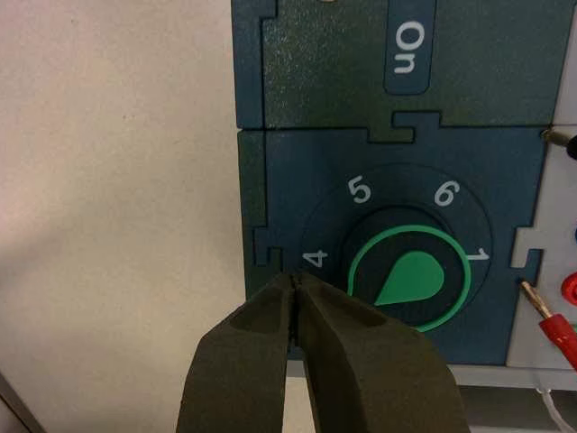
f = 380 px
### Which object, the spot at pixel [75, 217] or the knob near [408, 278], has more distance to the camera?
I think the spot at pixel [75, 217].

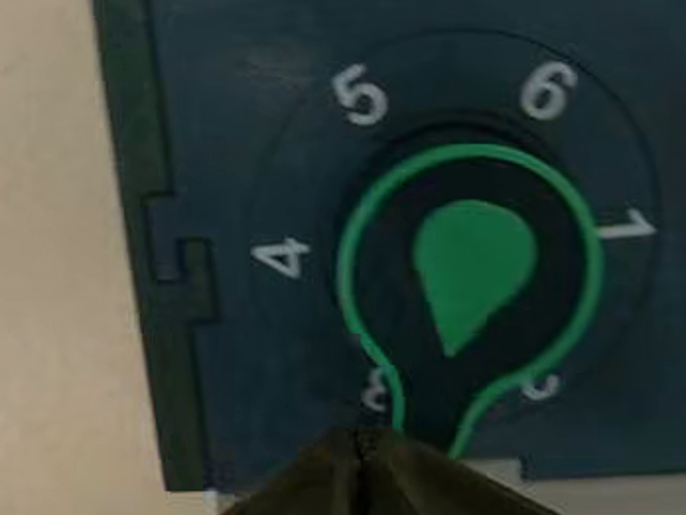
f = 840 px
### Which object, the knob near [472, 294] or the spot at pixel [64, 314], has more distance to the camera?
I think the spot at pixel [64, 314].

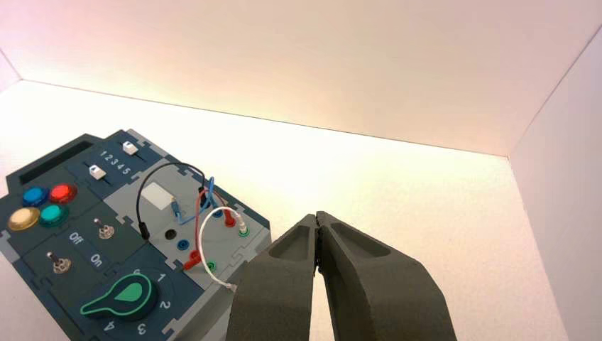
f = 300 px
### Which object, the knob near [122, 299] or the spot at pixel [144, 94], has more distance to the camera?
I think the spot at pixel [144, 94].

